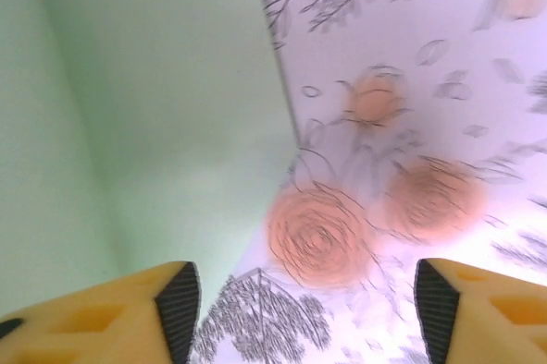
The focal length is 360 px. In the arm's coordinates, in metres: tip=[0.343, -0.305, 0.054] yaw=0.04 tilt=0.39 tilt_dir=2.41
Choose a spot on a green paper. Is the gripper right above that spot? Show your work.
Green paper: at (157, 105)
Where the gripper would land: (335, 220)
Gap right in the image ≈ -0.071 m
Gap up in the image ≈ 0.041 m
Image right, in the arm's axes = (cos(yaw), sin(yaw)) = (cos(0.04), sin(0.04)) = (0.999, 0.040)
Image up, in the arm's axes = (-sin(yaw), cos(yaw)) = (-0.040, 0.999)
Move = gap right · image right + gap up · image up = -0.071 · (0.999, 0.040) + 0.041 · (-0.040, 0.999) = (-0.073, 0.038) m
New position = tip + move = (0.343, -0.305) + (-0.073, 0.038) = (0.270, -0.267) m
Length of the move = √((-0.073)² + 0.038²) = 0.082 m
Lined up (within 0.02 m)? 0.082 ≥ 0.02, so no
